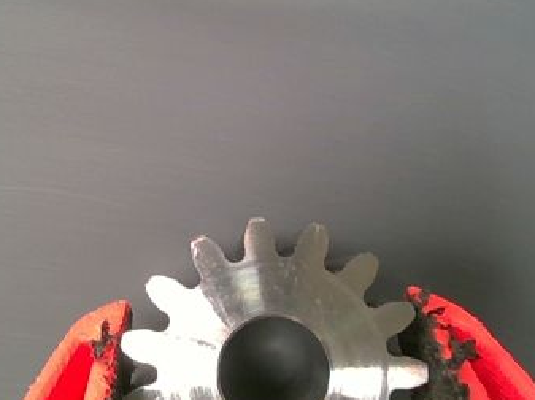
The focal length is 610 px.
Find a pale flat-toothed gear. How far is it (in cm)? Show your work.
Location: (308, 334)
Endpoints: (150, 383), (425, 375)
Span in pixels = √((425 − 150)² + (383 − 375)²) = 275 px
True span ≈ 3.6 cm
Depth = focal length × true span / span in pixels = 610 × 3.6 / 275 = 8.0 cm
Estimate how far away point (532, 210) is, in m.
0.123
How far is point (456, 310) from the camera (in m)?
0.085
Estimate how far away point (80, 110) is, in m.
0.120
